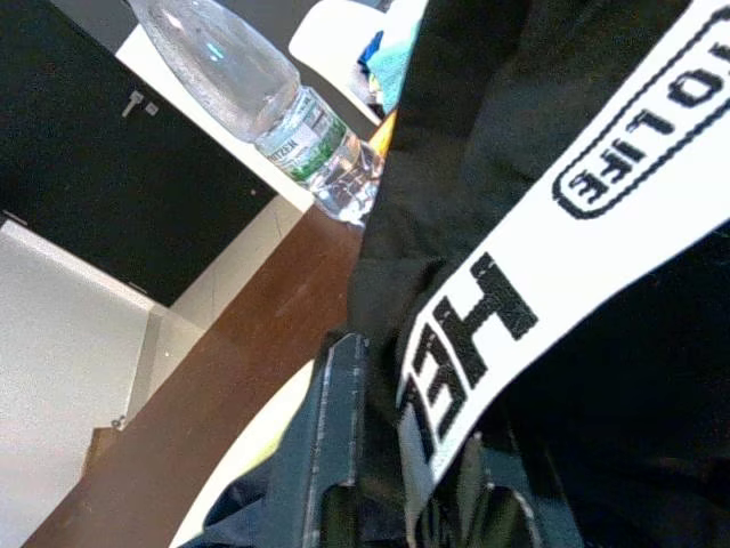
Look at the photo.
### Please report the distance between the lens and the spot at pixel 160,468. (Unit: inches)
19.2 in

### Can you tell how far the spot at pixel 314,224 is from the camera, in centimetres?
56.7 cm

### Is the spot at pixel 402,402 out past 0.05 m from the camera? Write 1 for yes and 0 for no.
1

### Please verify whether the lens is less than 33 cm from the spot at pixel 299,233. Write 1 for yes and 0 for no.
0

